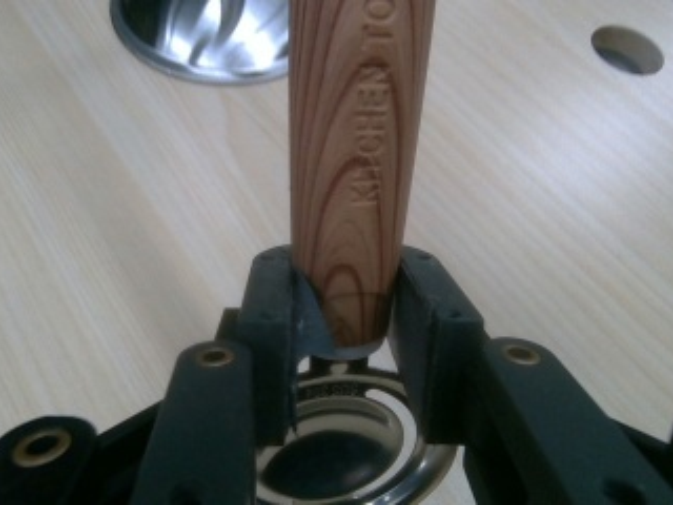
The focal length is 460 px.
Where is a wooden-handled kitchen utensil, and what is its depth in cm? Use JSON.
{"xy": [358, 135], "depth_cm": 8.0}
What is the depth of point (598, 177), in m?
0.260
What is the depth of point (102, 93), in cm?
25.7
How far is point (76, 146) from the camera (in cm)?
24.0
